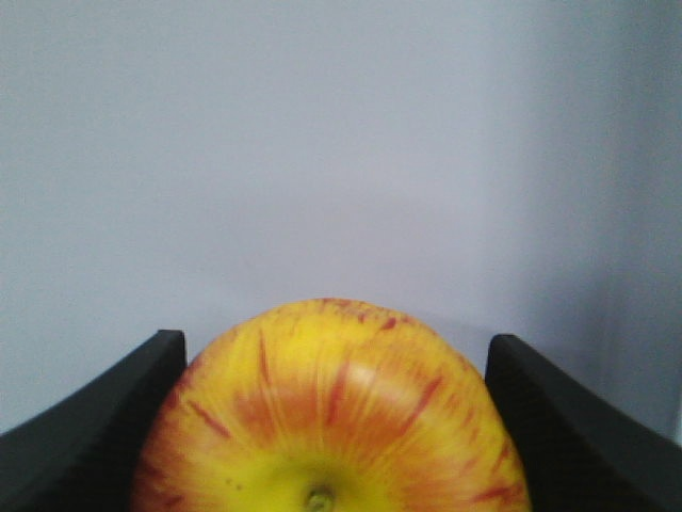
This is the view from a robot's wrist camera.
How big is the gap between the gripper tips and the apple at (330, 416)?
3.4 cm

